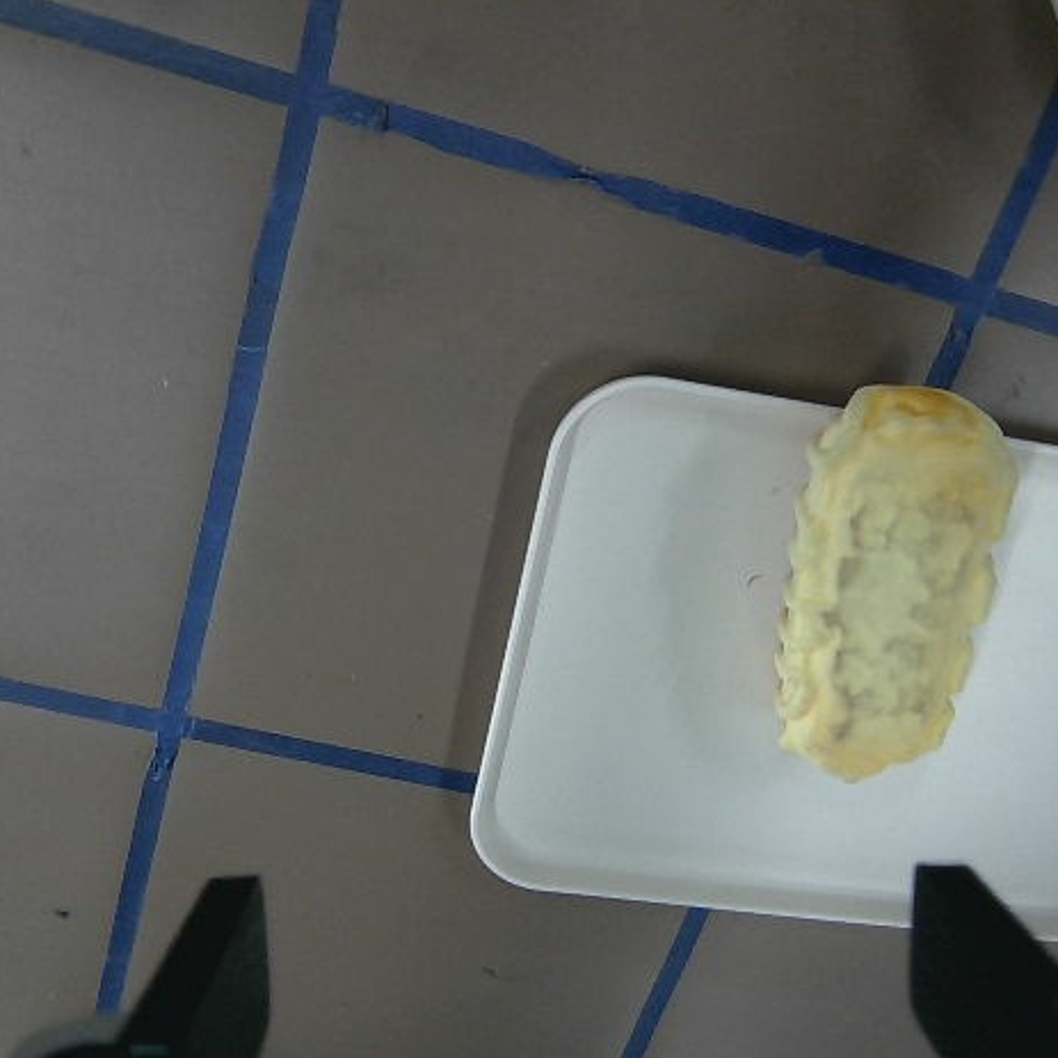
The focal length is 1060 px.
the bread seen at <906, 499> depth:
34.0 centimeters.
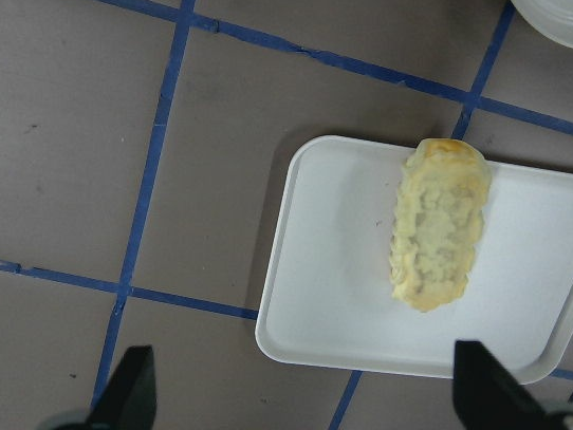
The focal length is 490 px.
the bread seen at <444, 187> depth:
36.5 centimeters.
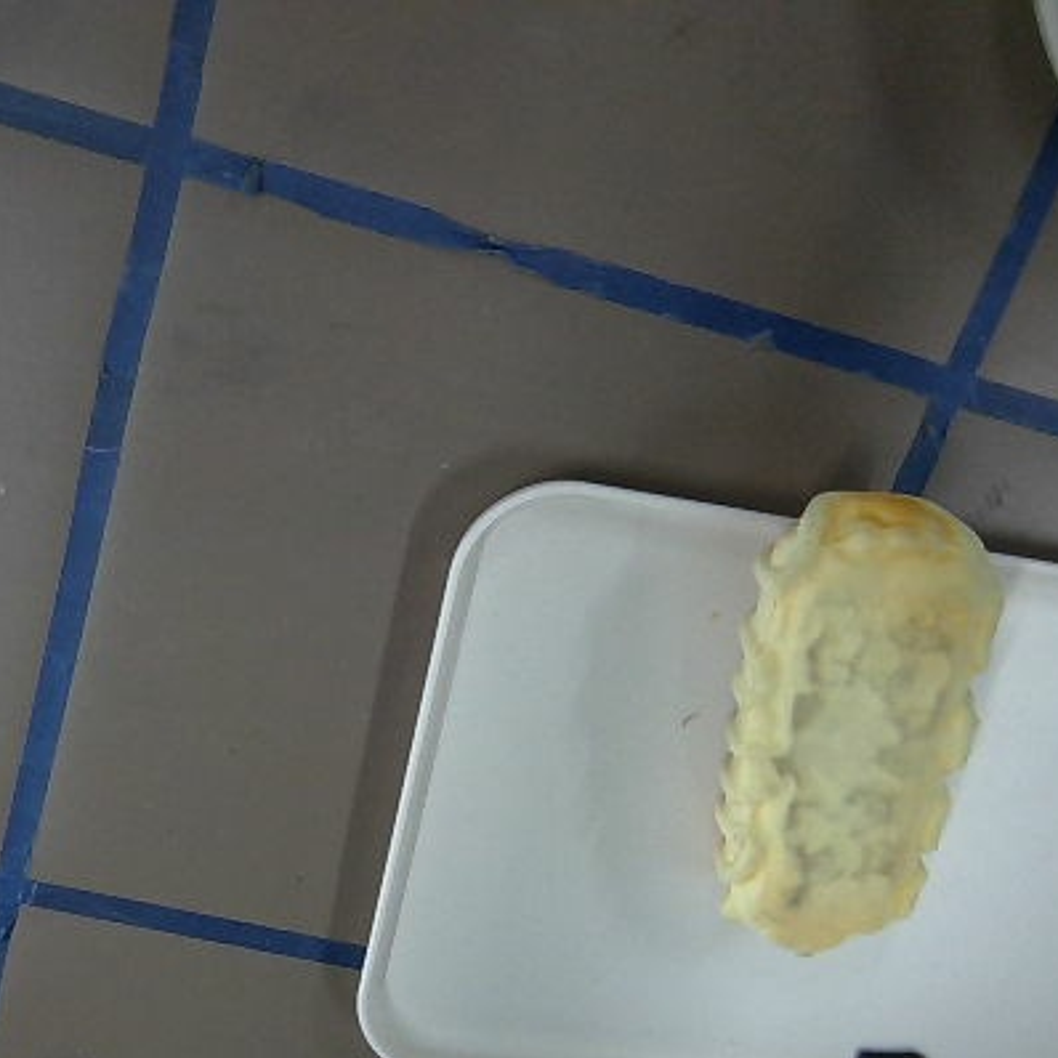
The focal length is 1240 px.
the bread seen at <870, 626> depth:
33.7 centimeters.
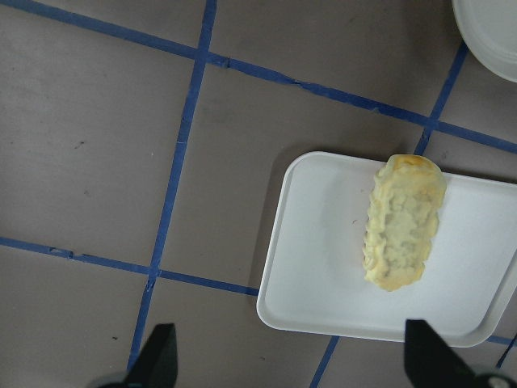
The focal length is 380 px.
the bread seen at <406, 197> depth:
35.0 centimeters.
